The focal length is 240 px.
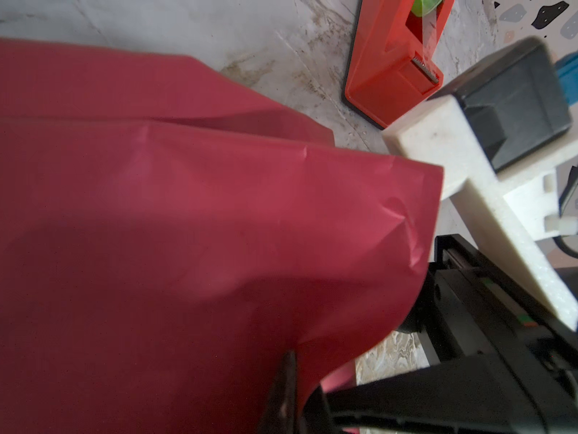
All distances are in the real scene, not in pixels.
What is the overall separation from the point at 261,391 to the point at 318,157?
3.12 inches

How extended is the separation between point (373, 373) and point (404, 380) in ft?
0.566

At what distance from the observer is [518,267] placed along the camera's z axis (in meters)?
0.086

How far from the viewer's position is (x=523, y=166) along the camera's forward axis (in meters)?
0.077

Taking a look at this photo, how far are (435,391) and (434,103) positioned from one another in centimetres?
8.7

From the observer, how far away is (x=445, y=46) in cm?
33.3

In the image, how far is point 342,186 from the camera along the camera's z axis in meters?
0.076

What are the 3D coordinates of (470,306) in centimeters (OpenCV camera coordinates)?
(7.2, 3.3, 9.1)

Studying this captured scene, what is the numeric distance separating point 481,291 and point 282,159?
9.6 centimetres

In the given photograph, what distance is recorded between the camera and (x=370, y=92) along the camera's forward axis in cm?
21.4

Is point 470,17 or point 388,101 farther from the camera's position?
point 470,17

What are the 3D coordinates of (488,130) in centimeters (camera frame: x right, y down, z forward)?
(6.5, -2.6, 7.7)

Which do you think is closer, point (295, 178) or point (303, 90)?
point (295, 178)

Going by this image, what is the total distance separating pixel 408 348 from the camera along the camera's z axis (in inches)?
9.75

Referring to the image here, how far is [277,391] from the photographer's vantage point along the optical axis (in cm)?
7.0

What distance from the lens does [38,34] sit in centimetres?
13.5

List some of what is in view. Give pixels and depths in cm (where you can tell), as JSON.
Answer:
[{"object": "red-orange tape dispenser", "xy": [396, 55], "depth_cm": 18.8}, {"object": "paper", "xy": [182, 225]}]
